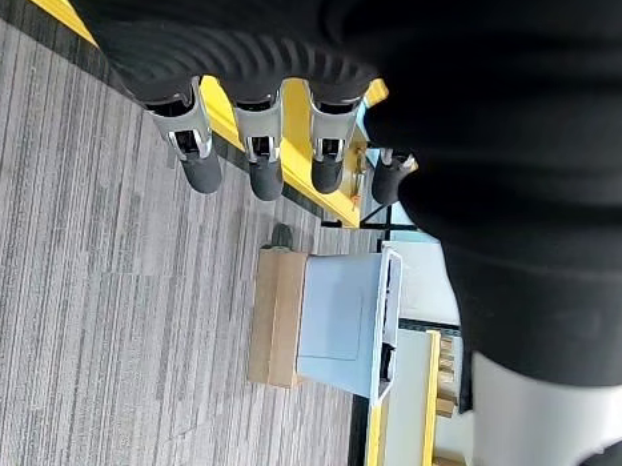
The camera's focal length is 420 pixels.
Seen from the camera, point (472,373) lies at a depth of 8.2 cm.
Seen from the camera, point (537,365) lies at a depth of 6.8 cm.
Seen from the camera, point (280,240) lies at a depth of 129.6 cm.
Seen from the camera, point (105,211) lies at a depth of 71.4 cm.
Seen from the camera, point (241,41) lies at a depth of 8.2 cm.
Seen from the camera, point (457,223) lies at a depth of 6.7 cm.
